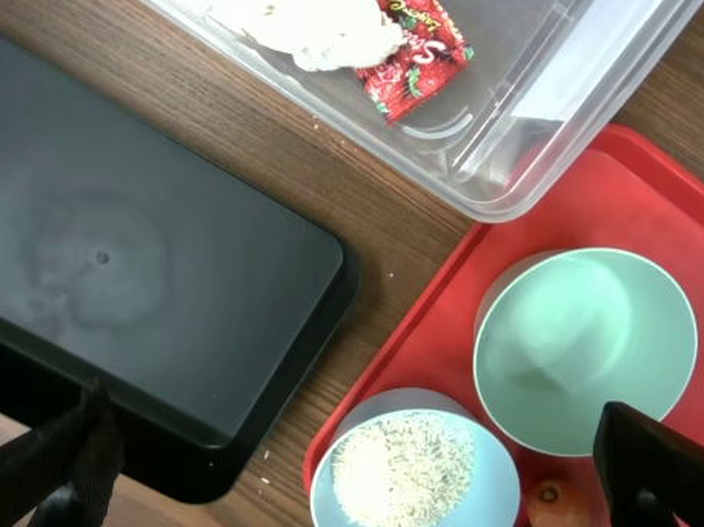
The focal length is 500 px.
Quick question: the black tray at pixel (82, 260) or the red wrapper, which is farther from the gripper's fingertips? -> the black tray
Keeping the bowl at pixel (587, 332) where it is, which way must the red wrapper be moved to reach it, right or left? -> right
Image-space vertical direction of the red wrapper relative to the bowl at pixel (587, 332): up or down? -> up
